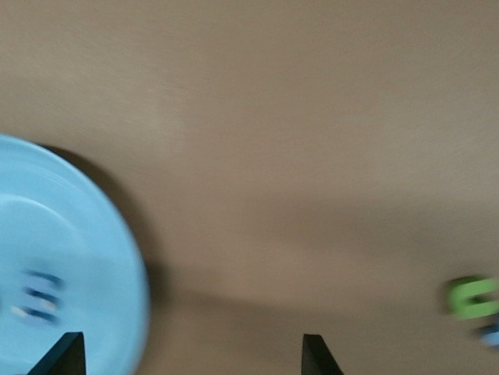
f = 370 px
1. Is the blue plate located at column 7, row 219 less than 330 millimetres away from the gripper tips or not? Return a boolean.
true
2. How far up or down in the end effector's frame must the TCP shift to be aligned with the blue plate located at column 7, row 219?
up by 52 millimetres
